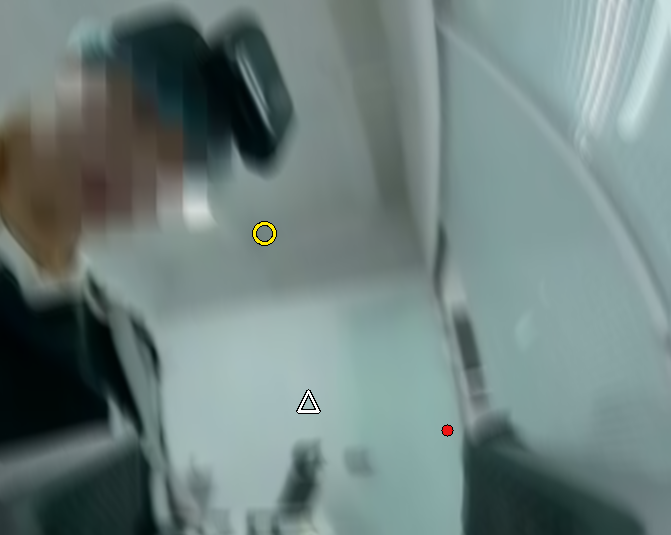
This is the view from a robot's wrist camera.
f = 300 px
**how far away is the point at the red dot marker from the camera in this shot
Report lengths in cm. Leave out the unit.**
205

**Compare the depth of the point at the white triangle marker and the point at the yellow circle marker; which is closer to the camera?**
point at the white triangle marker

